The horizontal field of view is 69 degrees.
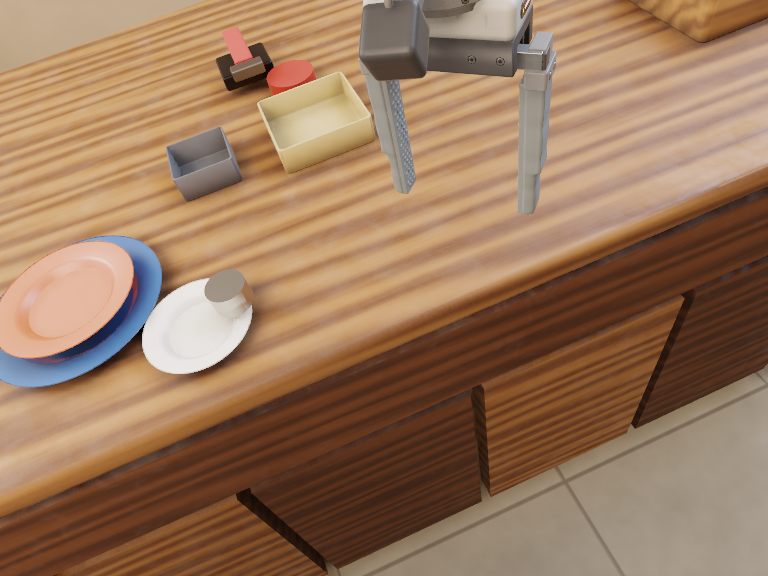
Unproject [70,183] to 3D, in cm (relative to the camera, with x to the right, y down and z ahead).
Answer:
(-56.6, -18.9, 100.4)

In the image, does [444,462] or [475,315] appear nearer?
[475,315]

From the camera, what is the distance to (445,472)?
3.580ft

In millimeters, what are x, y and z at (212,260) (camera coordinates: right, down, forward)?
(-254, -41, 822)

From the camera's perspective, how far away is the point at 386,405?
2.679 ft

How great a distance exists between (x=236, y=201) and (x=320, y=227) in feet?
0.546

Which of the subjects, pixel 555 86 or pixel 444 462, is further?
pixel 444 462

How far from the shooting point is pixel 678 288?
2.947 ft

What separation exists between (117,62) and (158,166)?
1.476 ft

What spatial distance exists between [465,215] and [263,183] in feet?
1.123

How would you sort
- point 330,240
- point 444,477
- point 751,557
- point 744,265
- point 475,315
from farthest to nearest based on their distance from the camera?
point 751,557 > point 444,477 > point 744,265 > point 330,240 > point 475,315

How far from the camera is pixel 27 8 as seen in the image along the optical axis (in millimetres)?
2173

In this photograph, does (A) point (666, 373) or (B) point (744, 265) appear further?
(A) point (666, 373)

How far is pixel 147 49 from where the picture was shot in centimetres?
127.6

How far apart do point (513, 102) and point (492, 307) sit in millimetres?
387

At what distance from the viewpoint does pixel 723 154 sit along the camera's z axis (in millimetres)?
777

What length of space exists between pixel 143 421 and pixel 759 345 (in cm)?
127.5

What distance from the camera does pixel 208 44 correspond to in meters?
1.239

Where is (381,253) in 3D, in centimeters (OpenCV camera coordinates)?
(-0.3, -4.8, 77.4)

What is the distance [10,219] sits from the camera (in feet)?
3.180

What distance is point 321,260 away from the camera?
78.5 cm

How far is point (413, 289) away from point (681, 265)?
431 mm

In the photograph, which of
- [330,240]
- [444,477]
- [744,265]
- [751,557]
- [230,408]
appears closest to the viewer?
[230,408]
